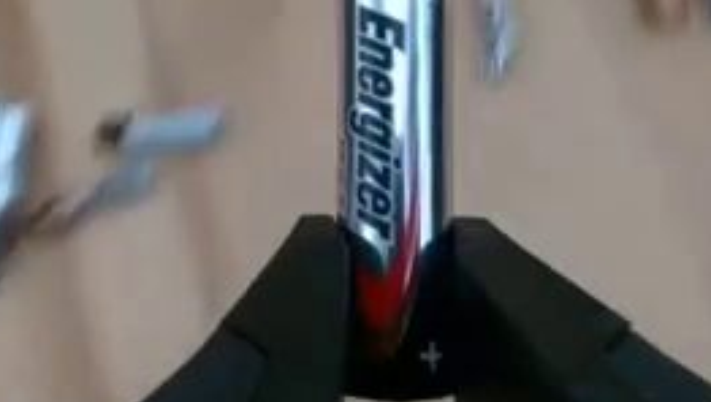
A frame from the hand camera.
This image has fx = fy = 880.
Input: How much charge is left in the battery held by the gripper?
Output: The photo can't show how much charge the battery has left.
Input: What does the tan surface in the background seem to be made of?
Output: It seems to be made of wood, or something with a wood-like look.
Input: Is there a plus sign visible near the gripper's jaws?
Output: Yes, there is.
Input: Along the viewing direction, how far away is the spot at [392, 120]? No need to be exact.
Output: About 0.10 m.
